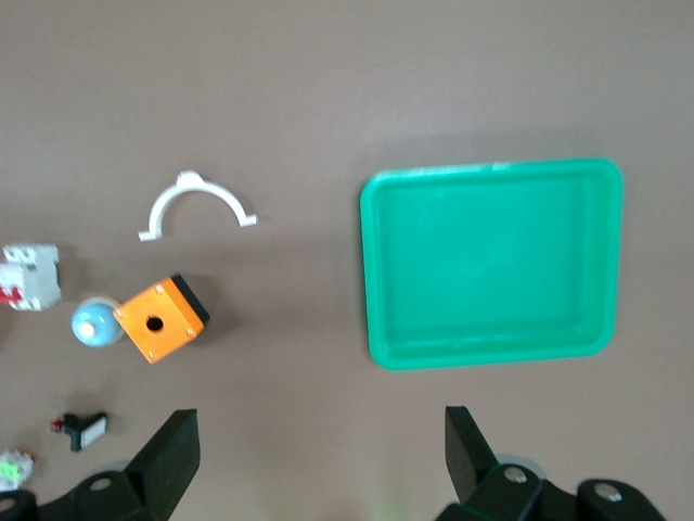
range to the point at <402, 337>: 588 mm
depth to the point at <161, 27>: 500 mm
estimated depth of the point at <642, 199>: 556 mm
estimated depth of the point at <333, 472>: 629 mm
the point at <63, 86> camera distance: 510 mm
